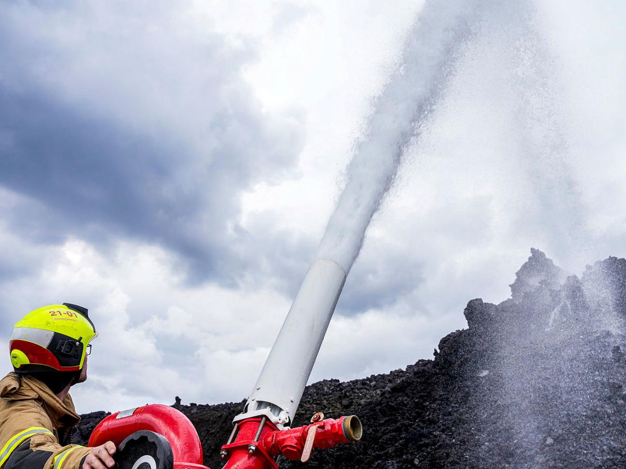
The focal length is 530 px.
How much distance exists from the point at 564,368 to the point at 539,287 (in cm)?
322

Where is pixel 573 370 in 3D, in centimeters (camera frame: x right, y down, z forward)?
(450, 236, 893)

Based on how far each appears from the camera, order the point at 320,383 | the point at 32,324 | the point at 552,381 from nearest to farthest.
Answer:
the point at 32,324 < the point at 552,381 < the point at 320,383

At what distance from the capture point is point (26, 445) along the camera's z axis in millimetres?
3293

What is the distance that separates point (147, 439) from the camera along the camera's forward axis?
9.70 ft

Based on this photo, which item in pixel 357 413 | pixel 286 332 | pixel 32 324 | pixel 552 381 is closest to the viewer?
pixel 32 324

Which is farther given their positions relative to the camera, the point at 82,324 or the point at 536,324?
the point at 536,324

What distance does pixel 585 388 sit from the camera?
27.4 ft

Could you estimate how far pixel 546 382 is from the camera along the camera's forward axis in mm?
8889

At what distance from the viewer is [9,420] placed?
3605 mm

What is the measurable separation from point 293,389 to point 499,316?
24.6 feet

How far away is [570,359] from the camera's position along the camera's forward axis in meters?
9.26

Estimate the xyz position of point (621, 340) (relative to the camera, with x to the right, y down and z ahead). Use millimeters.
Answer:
(5647, 1941, 9381)

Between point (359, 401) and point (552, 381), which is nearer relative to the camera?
point (552, 381)

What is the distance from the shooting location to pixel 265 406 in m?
5.56

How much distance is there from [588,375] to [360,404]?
461cm

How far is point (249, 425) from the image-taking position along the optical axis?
213 inches

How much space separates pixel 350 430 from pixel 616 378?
5792mm

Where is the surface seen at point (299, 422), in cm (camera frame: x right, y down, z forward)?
(-26, 402, 1147)

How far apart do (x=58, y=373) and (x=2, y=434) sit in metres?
0.62

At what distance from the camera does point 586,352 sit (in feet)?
30.4

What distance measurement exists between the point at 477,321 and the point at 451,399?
269 cm

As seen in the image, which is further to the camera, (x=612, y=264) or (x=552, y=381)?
(x=612, y=264)
